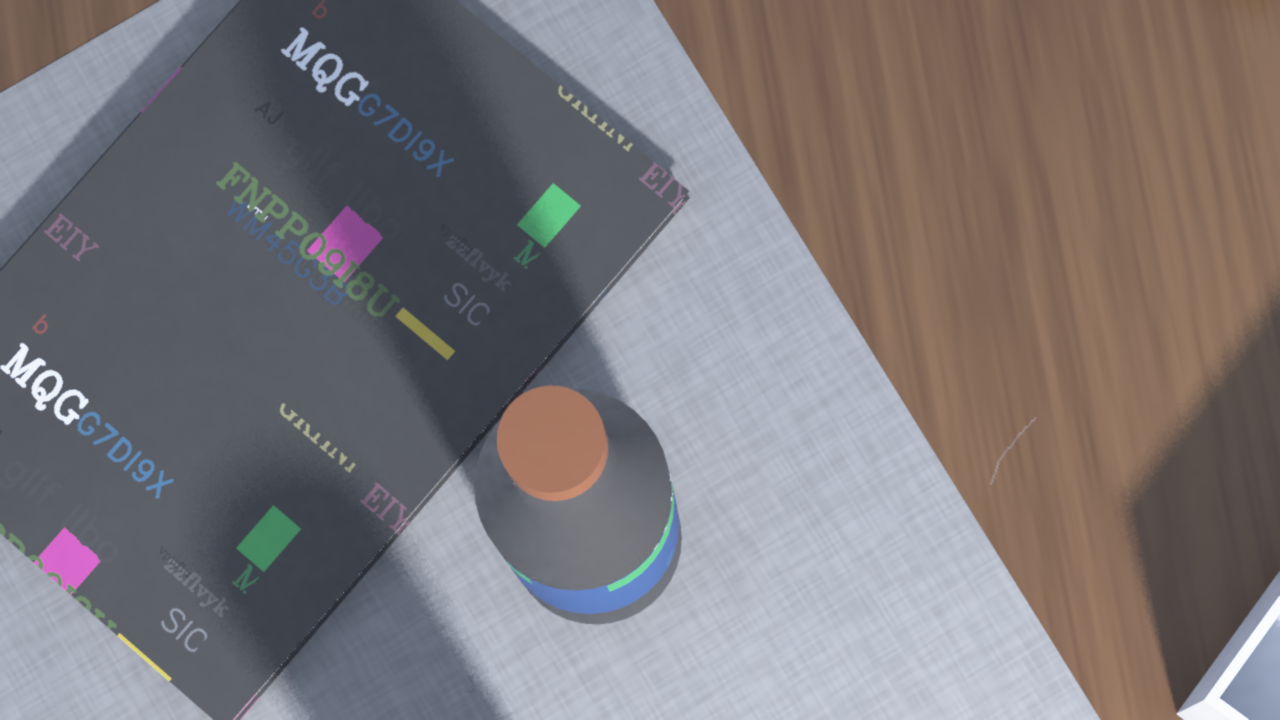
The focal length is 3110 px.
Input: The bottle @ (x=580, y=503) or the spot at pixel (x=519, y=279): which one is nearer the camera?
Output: the bottle @ (x=580, y=503)
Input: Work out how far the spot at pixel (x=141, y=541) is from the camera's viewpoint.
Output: 108.2 centimetres
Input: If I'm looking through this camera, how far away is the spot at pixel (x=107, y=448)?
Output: 108.9 centimetres
